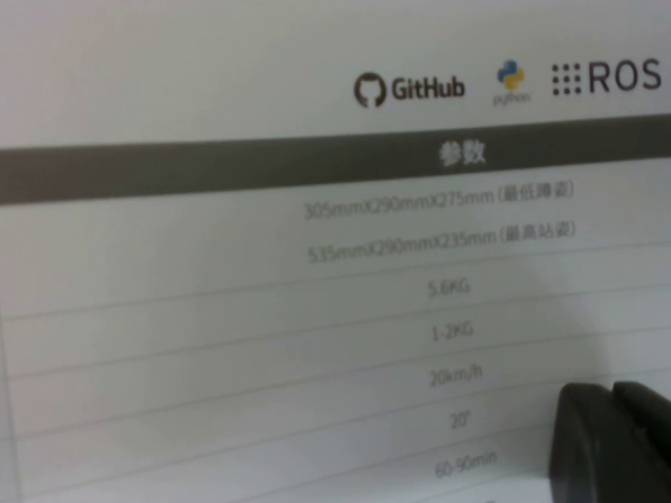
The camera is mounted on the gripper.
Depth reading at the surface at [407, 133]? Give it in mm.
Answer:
111 millimeters.
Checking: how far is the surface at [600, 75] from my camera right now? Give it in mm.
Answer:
The depth is 122 millimeters.
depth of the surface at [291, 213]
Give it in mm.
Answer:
About 115 millimeters.
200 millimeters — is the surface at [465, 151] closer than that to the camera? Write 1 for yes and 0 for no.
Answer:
1
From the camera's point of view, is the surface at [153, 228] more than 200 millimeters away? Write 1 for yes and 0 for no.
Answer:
0
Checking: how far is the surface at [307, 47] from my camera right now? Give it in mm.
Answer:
The surface at [307, 47] sits about 106 millimeters away.
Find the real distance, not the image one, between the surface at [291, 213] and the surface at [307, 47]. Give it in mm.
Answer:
Just about 27 millimeters.
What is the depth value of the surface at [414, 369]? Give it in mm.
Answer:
Maybe 114 millimeters.
